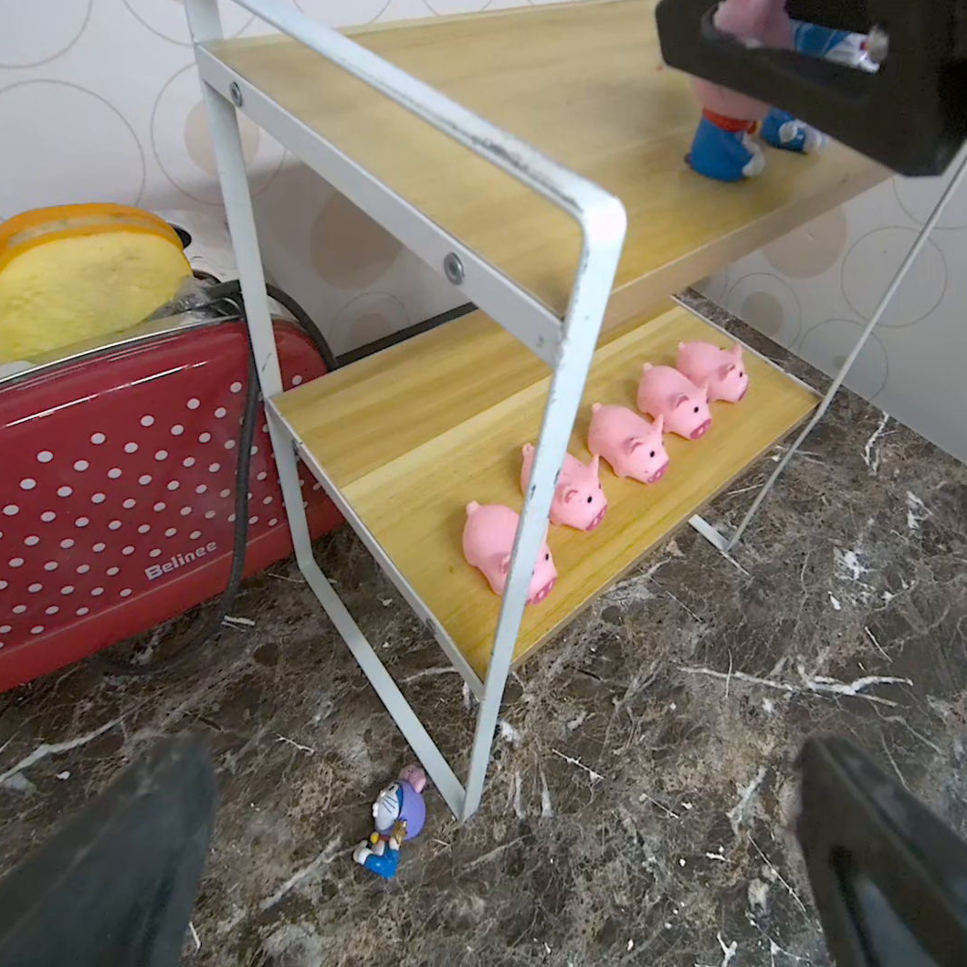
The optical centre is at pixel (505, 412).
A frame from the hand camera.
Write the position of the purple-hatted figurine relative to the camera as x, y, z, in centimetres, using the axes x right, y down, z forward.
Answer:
(-5.9, 20.1, 34.0)
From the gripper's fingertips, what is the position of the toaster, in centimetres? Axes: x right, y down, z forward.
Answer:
(-24.1, -1.6, 21.7)
